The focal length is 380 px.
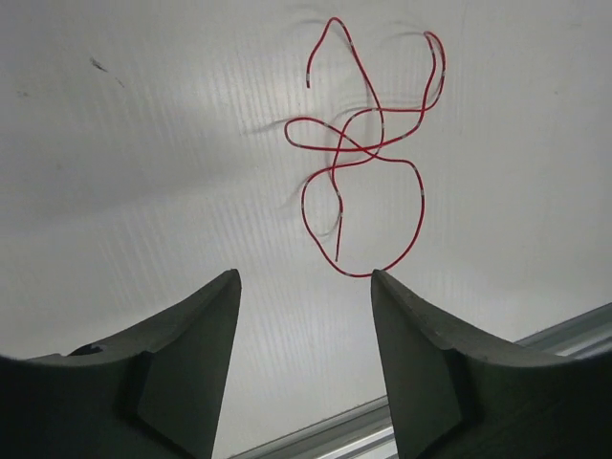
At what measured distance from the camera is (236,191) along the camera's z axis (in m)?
0.21

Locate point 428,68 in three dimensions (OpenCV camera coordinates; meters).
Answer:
(0.081, -0.106, 0.216)

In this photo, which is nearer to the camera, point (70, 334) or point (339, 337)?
point (70, 334)

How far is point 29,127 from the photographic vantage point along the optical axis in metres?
0.17

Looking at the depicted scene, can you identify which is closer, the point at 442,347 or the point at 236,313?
the point at 442,347

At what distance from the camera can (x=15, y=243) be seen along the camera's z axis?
18.1cm

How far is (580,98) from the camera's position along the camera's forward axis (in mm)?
259

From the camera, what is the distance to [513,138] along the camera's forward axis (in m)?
0.25

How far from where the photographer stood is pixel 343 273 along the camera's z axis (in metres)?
0.25

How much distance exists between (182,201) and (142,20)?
8.7 cm

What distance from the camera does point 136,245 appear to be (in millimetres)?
200

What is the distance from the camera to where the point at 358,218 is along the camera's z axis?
0.783 feet

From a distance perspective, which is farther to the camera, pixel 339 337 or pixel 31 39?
pixel 339 337

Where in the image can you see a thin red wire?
[363,154]

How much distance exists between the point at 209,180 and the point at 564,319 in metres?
0.38

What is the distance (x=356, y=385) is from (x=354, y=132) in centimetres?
20.1

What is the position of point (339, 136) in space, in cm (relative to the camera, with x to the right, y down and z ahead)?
(2.6, -6.3, 21.4)

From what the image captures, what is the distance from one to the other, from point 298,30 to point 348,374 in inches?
9.56
